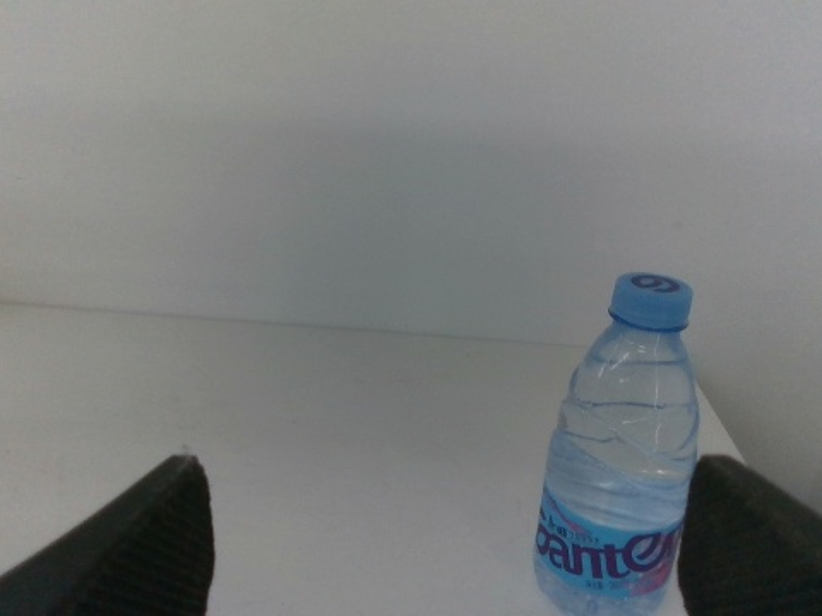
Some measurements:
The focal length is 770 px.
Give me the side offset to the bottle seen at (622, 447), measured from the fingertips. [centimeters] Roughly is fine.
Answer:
right by 8
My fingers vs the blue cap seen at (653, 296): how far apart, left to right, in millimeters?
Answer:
right by 92
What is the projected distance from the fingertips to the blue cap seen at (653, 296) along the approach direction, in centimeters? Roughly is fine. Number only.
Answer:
19
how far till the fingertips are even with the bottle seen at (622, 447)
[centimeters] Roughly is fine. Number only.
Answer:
19
